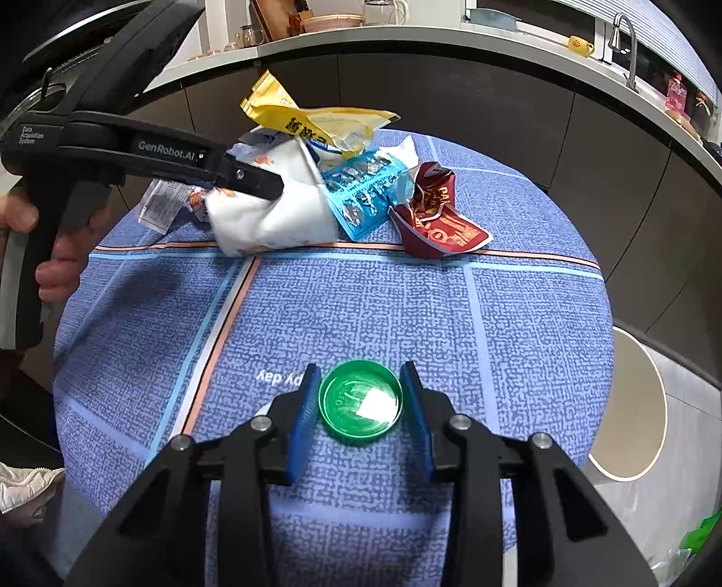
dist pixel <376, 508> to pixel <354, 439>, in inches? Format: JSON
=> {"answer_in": 1.3}
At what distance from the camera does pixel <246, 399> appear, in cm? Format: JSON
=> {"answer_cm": 12.4}
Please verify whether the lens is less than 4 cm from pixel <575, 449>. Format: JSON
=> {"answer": false}
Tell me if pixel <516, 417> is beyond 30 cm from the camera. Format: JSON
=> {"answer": false}
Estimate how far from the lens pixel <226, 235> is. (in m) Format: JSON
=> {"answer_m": 0.179}
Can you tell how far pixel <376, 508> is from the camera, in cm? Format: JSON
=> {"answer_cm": 8.9}
